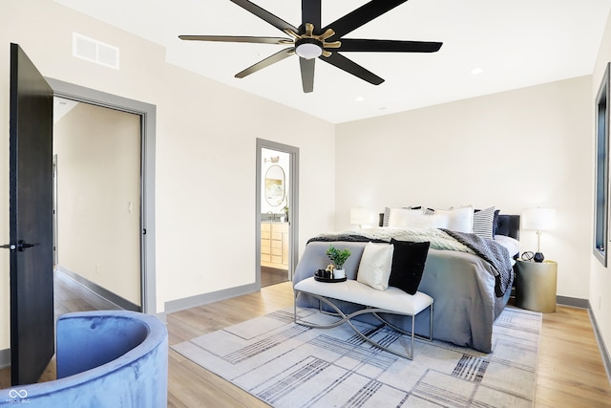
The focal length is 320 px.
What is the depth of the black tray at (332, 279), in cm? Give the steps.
Edges: (313, 277), (346, 280)
Physical size ~ 30.8 cm
Size in pixels = sqrt((346 - 313)**2 + (280 - 277)**2) = 33 px
Depth = focal length * physical size / size in pixels = 320 * 30.8 / 33 = 298.7 cm
